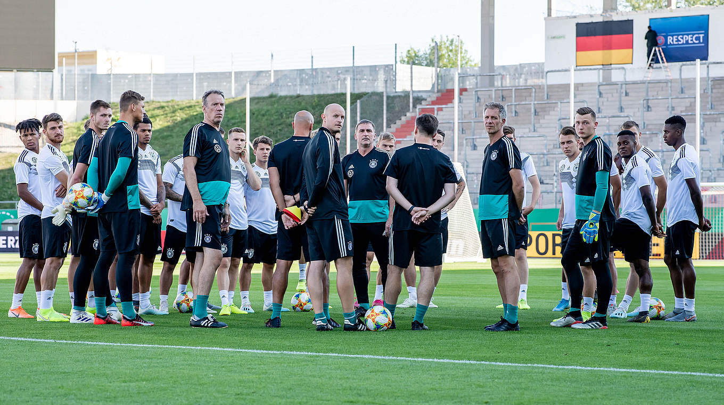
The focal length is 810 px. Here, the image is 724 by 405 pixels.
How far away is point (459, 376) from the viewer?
5305 millimetres

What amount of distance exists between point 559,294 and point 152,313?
6525 mm

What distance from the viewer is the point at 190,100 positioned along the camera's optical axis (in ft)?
163

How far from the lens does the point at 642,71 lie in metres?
33.8

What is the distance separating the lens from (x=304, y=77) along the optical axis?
4584 cm

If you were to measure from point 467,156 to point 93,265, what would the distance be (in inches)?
994

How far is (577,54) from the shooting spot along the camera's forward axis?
34500mm

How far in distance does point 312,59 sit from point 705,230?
1374 inches

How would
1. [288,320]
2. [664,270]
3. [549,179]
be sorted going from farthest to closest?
[549,179] → [664,270] → [288,320]

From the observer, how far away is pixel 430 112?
3481 cm

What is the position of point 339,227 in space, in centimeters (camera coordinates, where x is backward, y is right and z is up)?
(-777, -21, -24)

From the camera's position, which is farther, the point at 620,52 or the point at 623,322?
the point at 620,52

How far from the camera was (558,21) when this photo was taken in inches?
1375

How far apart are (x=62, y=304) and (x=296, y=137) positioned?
14.7ft

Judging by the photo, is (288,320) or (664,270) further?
(664,270)

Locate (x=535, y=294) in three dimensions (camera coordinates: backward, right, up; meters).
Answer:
(-12.81, 2.75, -1.46)

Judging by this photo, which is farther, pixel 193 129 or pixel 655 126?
pixel 655 126

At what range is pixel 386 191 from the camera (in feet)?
29.6

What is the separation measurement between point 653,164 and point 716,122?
79.8 feet

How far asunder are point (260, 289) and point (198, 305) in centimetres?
603

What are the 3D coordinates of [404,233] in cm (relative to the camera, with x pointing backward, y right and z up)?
(-795, 41, -30)

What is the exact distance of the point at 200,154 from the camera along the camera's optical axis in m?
7.96

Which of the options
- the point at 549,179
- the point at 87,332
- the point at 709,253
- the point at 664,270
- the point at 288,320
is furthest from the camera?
the point at 549,179
